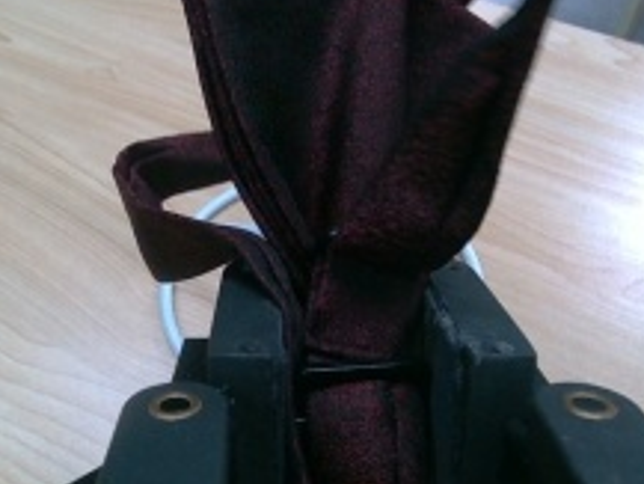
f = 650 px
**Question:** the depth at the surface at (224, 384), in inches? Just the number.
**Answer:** 3.0

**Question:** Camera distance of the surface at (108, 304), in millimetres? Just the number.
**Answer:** 268

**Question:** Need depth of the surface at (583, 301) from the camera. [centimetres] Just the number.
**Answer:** 27.5

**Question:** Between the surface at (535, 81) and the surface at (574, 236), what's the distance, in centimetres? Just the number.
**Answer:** 11.4

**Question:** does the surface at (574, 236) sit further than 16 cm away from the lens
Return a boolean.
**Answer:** True

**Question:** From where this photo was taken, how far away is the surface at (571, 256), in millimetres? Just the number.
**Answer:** 290

